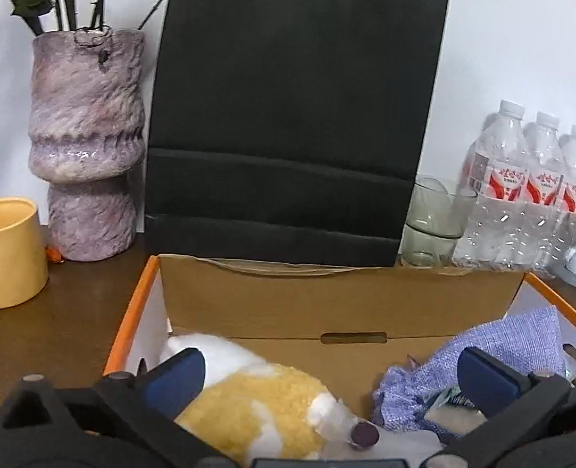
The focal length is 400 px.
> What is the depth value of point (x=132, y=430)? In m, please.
The depth is 0.069 meters.
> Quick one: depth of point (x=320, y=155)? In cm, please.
35.7 centimeters or so.
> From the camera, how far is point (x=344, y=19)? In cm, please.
31.4 centimeters or so.
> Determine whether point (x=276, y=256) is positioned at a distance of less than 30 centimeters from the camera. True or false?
False.
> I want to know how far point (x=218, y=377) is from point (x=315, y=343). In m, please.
It's about 0.131 meters.
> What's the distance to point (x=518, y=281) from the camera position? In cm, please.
About 31.9 centimeters from the camera.
